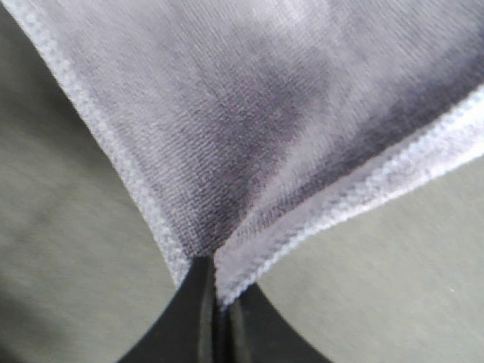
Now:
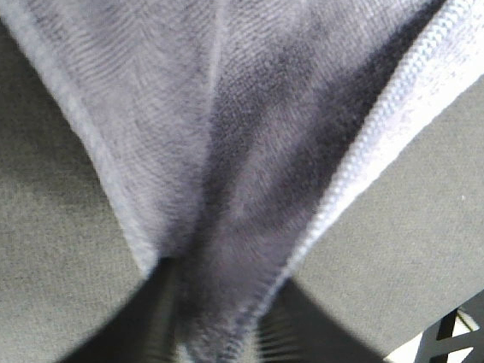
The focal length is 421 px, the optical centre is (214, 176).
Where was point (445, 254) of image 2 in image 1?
[446, 333]
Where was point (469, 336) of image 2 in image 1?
out of view
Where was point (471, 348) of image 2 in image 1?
out of view
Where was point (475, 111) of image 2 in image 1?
[449, 225]
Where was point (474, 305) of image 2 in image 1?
out of view
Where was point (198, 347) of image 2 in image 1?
moved
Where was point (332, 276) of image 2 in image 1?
[355, 348]
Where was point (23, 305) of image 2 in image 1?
hidden
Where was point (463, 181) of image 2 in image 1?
[451, 275]
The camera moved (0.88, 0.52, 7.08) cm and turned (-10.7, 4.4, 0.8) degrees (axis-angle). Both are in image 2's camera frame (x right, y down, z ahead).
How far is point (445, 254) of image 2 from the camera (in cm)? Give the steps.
In image 1: (446, 333)
Lens distortion: small
Corrected for the turn = (446, 333) rotated by (10.7, -4.4, -0.8) degrees = (397, 242)
Shift in x = 397 − 445 = -48 px
Pixels from centre = 397 − 214 = 183 px
Depth = (focal length × move right − pixels from centre × move ahead) ÷ shift = (421 × 0.88 − 183 × 7.08) ÷ (-48) = (370.48 − 1295.64) ÷ (-48) = -925.16 ÷ (-48) = 19.3 cm
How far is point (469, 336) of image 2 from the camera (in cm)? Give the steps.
In image 1: out of view, so can't triangulate
Depth by eye ≈ 40.3 cm
